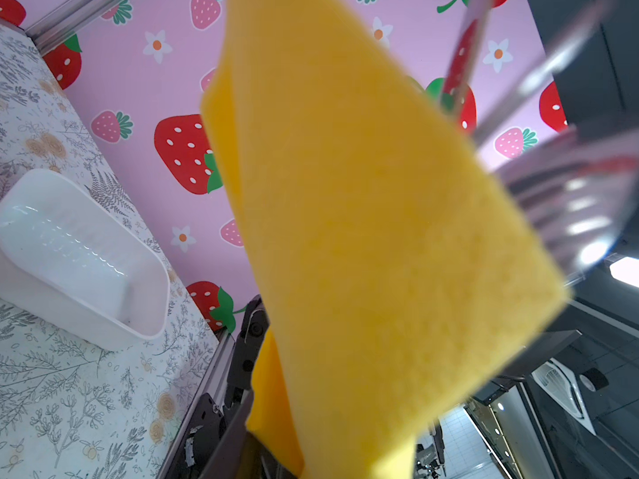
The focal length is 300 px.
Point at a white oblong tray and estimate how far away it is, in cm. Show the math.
Location: (50, 252)
Opposite edges: (39, 316), (117, 221)
Span in the image = sqrt((117 - 39)**2 + (316 - 221)**2) = 123 px
Real span ~ 16.0 cm
Distance = focal length * real span / span in the image = 300 * 16.0 / 123 = 39.0 cm
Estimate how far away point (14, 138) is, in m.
0.444
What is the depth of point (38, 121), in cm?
50.4
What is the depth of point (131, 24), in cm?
64.2
